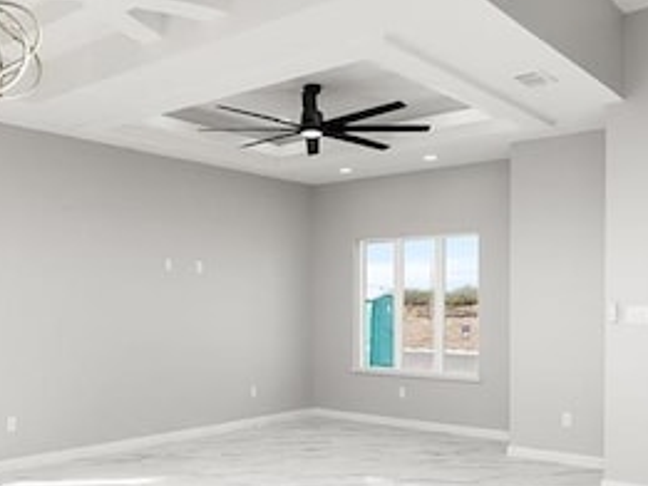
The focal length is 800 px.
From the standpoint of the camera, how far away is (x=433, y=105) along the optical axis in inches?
289

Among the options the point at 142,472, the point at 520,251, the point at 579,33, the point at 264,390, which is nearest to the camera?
the point at 579,33

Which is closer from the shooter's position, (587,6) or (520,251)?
(587,6)

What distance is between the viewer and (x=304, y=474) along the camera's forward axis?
20.9ft

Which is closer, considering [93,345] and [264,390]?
[93,345]

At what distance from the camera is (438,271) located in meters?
9.03

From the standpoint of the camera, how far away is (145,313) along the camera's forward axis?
7.69 metres

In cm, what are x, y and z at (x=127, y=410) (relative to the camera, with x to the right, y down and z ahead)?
(-189, 161, 740)

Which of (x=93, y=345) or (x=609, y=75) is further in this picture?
(x=93, y=345)

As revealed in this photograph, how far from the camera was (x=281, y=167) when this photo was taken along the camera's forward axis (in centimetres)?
875

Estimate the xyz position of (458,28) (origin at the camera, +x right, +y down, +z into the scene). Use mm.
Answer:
(727, -1178, 4634)

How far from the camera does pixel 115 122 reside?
6594 millimetres

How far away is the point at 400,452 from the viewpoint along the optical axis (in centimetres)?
747

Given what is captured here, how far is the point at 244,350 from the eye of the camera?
8875mm

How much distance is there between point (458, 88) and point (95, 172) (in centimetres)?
344

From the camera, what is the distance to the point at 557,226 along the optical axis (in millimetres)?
7439

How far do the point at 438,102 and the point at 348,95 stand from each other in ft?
2.60

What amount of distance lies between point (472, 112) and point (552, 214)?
1181 mm

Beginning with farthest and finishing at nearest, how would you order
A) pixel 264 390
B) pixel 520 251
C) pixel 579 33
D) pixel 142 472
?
pixel 264 390 → pixel 520 251 → pixel 142 472 → pixel 579 33

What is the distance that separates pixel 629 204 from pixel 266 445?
13.1ft

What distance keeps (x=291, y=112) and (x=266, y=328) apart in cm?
275

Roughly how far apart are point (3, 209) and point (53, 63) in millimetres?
1469

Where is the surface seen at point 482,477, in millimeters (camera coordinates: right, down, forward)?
(1266, 1903, 6419)
